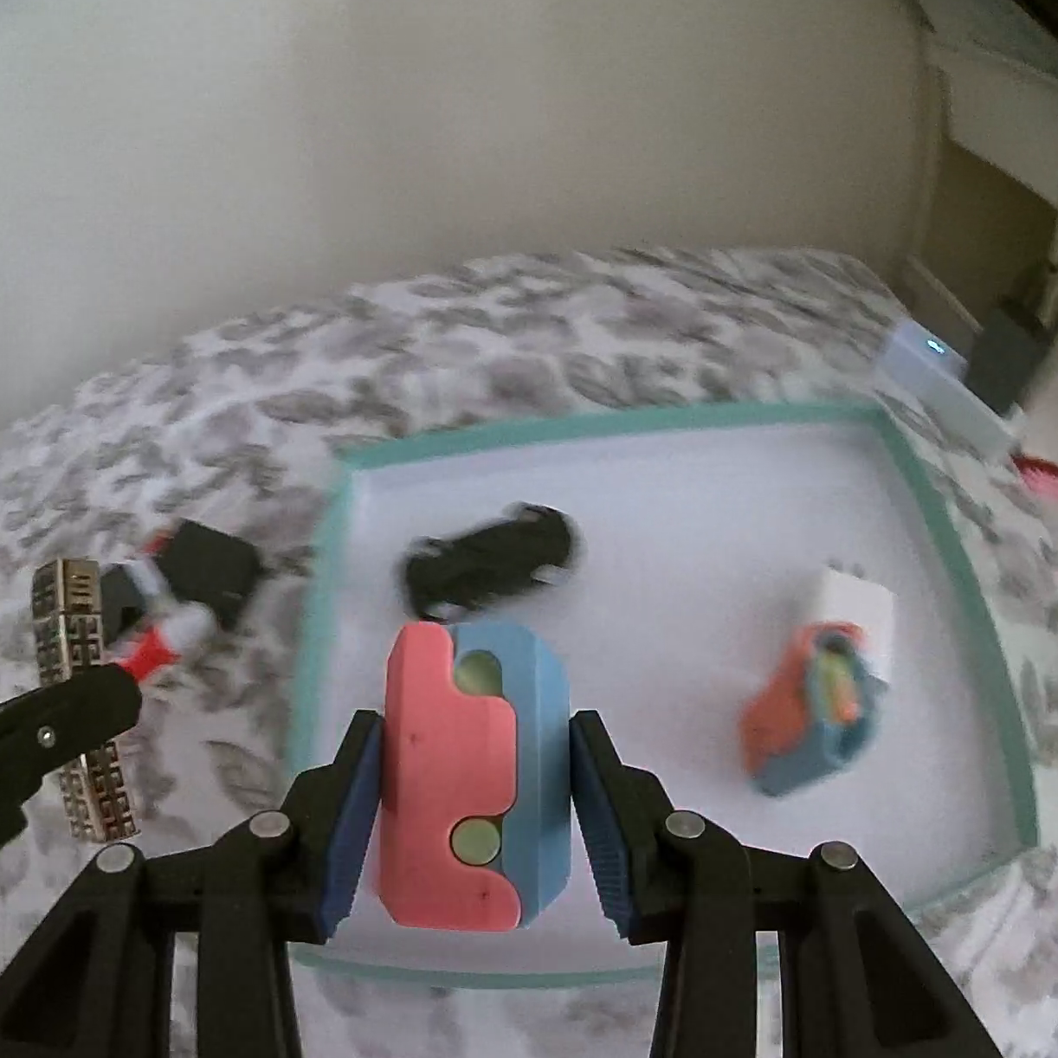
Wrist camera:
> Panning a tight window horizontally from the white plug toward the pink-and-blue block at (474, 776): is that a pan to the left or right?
Left.
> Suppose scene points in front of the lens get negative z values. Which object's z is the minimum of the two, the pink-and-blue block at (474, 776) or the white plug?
The white plug.
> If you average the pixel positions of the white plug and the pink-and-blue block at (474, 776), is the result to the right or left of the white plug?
Left.
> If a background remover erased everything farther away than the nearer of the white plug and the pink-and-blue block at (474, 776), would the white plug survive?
No.
